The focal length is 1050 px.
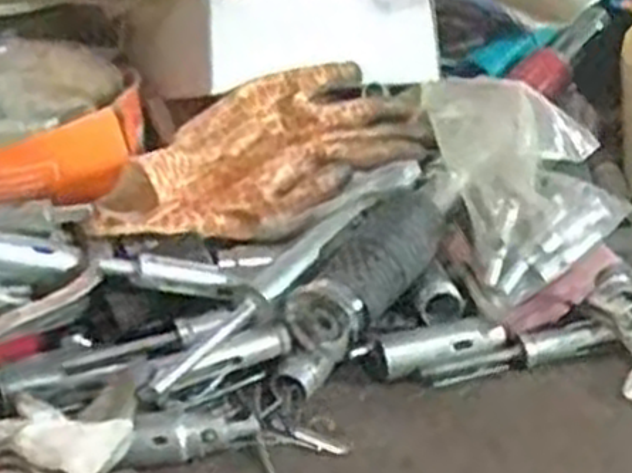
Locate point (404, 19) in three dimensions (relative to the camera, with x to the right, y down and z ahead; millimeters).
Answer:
(57, -141, 680)

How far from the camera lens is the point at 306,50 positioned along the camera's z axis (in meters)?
0.656

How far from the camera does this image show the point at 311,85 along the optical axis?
636mm

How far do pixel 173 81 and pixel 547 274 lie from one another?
0.824 ft

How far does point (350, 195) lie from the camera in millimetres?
596

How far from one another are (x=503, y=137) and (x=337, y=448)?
0.711 feet

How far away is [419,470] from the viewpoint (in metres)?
0.511

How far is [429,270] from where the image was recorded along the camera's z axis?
571 millimetres

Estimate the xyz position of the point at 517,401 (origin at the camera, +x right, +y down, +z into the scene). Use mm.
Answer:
(106, 86, 545)

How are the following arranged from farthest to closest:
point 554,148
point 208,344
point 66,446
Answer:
1. point 554,148
2. point 208,344
3. point 66,446

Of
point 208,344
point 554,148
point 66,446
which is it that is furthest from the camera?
point 554,148

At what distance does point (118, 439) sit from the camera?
0.473 m

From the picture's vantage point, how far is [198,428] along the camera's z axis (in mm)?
511

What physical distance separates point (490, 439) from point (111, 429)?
0.614ft

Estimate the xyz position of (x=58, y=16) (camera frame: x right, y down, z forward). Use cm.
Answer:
(-15.6, -13.4, 66.0)

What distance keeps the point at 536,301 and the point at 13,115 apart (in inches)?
11.78

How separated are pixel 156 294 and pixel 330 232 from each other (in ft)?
0.325

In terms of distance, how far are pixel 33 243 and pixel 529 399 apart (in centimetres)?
26.9

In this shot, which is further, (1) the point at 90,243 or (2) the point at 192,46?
(2) the point at 192,46

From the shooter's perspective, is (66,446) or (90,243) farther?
(90,243)

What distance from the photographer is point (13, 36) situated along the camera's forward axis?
0.655m

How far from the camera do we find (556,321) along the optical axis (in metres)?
0.567
